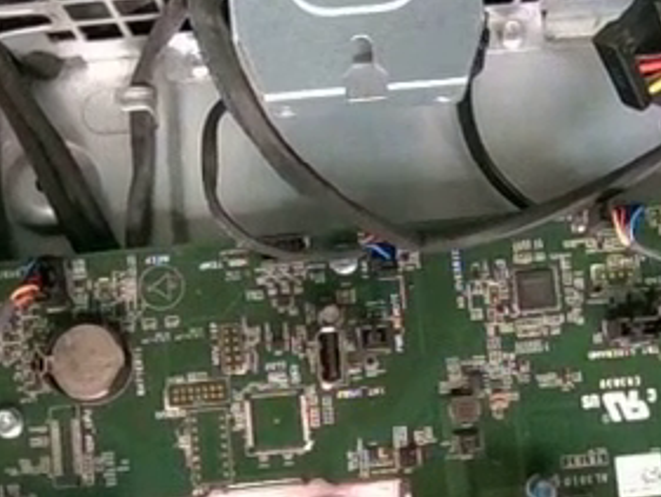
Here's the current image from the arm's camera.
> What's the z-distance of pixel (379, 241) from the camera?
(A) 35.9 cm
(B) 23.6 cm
B
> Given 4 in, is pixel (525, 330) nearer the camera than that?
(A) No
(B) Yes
A
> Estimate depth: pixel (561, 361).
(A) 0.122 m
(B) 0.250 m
B
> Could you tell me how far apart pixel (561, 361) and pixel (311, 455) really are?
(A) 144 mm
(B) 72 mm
B
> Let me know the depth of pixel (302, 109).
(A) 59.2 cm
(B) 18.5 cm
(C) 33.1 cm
B
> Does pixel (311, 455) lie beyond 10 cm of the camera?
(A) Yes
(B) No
A
